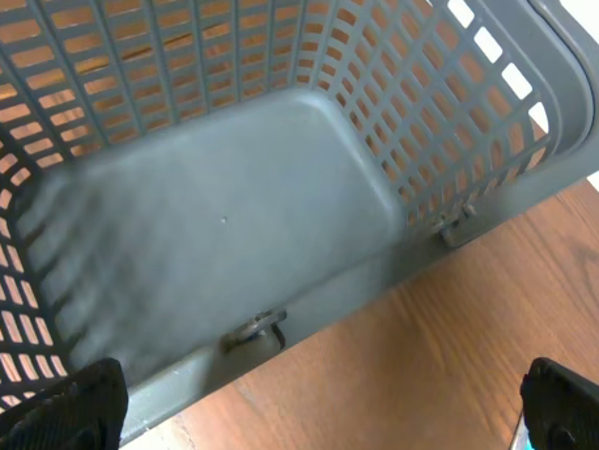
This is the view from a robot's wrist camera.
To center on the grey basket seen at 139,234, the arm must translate left.
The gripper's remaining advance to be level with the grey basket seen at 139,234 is 31 cm.
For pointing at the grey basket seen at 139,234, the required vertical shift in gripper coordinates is down.
